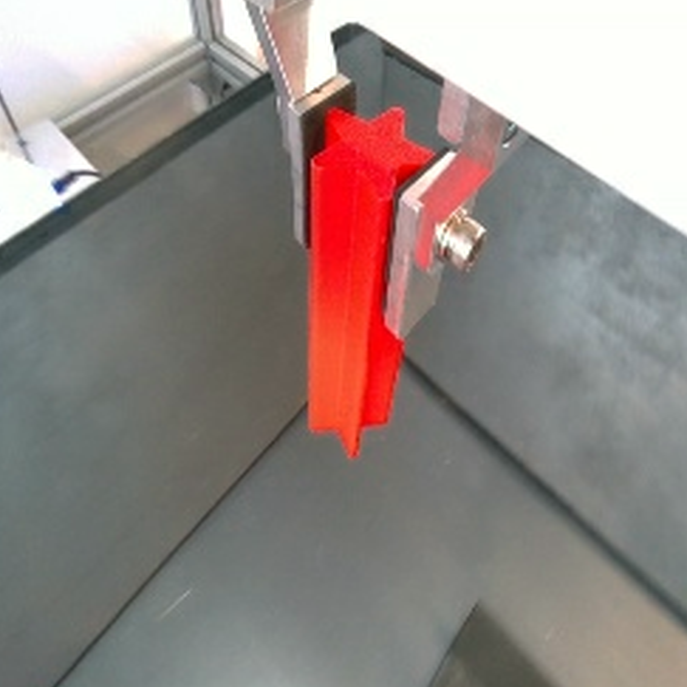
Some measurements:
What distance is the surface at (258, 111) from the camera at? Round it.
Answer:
About 41 centimetres.
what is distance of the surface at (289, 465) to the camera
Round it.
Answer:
About 42 centimetres.
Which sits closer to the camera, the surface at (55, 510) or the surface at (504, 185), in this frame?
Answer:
The surface at (55, 510).
